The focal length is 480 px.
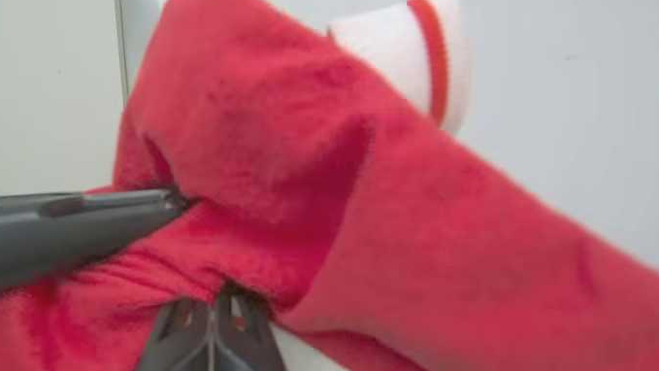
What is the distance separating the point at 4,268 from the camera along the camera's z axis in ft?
0.260

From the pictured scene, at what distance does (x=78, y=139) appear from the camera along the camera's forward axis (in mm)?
751

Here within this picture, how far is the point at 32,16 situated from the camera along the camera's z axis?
657 mm

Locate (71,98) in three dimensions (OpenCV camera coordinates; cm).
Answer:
(-42.1, -14.8, 72.8)

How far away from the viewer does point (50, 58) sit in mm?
692

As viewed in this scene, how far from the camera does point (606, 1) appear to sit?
0.539 metres

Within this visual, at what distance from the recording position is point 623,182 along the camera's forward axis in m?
0.559

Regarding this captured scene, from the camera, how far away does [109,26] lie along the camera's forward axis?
0.764 m

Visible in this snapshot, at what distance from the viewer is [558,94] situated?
584 millimetres

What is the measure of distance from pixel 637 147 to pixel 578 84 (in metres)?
0.085

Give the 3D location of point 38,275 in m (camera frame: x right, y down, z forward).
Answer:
(-0.058, 0.018, 0.085)

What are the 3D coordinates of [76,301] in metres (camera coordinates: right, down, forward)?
(-0.051, 0.023, 0.086)

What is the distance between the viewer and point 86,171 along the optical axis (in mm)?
773
